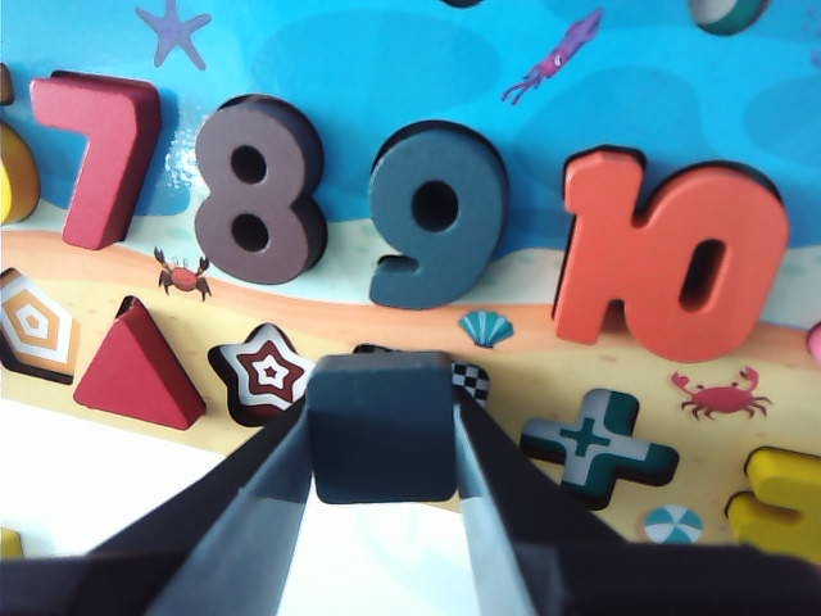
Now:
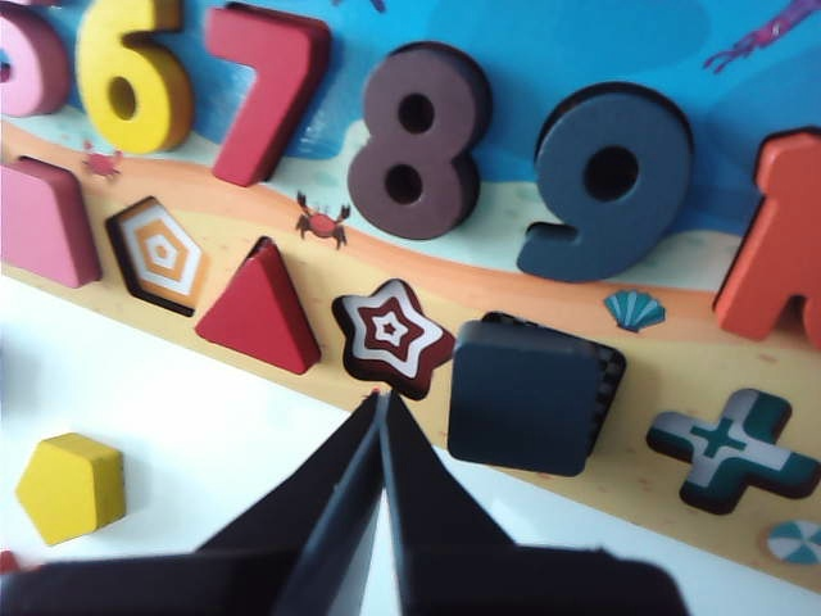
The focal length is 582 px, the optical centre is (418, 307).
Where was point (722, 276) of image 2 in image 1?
[555, 289]
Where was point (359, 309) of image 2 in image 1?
[238, 357]
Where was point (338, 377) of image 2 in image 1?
[226, 427]
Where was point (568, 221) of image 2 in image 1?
[407, 252]
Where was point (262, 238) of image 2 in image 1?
[127, 297]
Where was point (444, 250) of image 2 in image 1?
[306, 291]
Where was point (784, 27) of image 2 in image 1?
[564, 58]
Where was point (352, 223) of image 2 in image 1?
[212, 274]
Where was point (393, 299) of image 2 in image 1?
[269, 343]
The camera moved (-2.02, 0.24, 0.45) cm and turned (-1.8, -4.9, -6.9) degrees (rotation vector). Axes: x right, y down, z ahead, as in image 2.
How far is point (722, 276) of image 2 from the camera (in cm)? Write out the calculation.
In image 1: (555, 289)
Lens distortion: small
Without the rotation = (555, 289) rotated by (1.8, 4.9, 6.9) degrees = (611, 290)
Parallax in x = 611 - 722 = -111 px
Pixels from centre = 611 - 418 = 193 px
Depth = (focal length · move right - pixels from centre · move ahead) / parallax = (582 · (-2.02) - 193 · 0.45) / (-111) = (-1175.64 - 86.85) / (-111) = -1262.49 / (-111) = 11.4 cm
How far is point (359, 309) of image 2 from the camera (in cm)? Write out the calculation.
In image 1: (238, 357)
Lens distortion: small
Without the rotation = (238, 357) rotated by (1.8, 4.9, 6.9) degrees = (288, 319)
Parallax in x = 288 - 359 = -71 px
Pixels from centre = 288 - 418 = -130 px
Depth = (focal length · move right - pixels from centre · move ahead) / parallax = (582 · (-2.02) - (-130) · 0.45) / (-71) = (-1175.64 - (-58.5)) / (-71) = -1117.14 / (-71) = 15.7 cm
